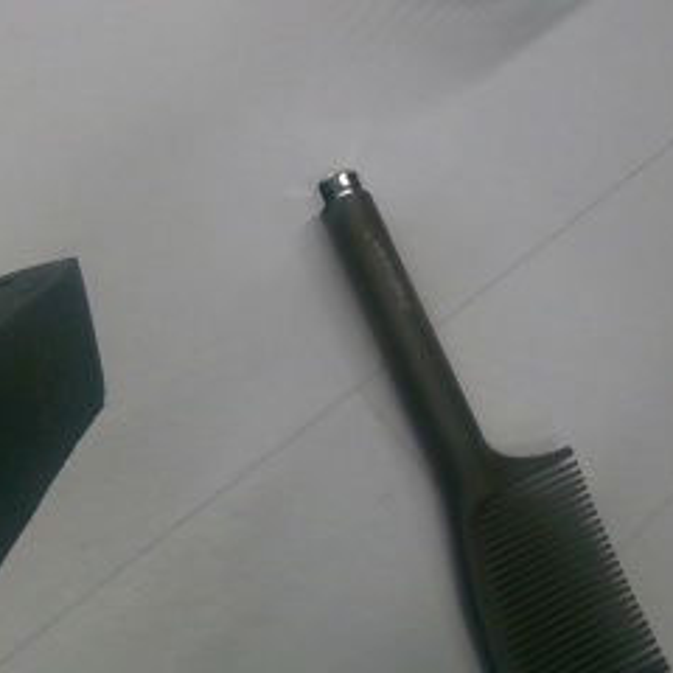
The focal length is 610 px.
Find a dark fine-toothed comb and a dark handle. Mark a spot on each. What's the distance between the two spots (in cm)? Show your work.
Dark fine-toothed comb: at (553, 612), depth ≈ 18.3 cm
Dark handle: at (433, 402), depth ≈ 19.4 cm
Difference in the image plane ≈ 7.2 cm
Depth difference = 19.4 - 18.3 = 1.1 cm
Distance = √(difference in the image plane² + depth difference²) = √(7.2² + 1.1²) = 7.3 cm
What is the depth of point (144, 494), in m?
0.184
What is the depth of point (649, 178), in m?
0.238
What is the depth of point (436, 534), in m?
0.189
